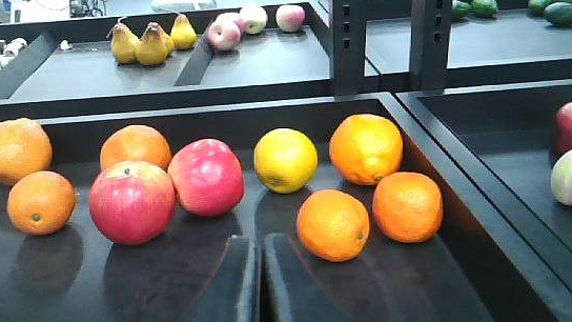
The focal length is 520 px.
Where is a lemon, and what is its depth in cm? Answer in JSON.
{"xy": [284, 156], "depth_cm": 66.0}
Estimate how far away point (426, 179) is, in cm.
56.9
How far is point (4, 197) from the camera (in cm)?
74.5
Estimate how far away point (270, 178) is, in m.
0.67
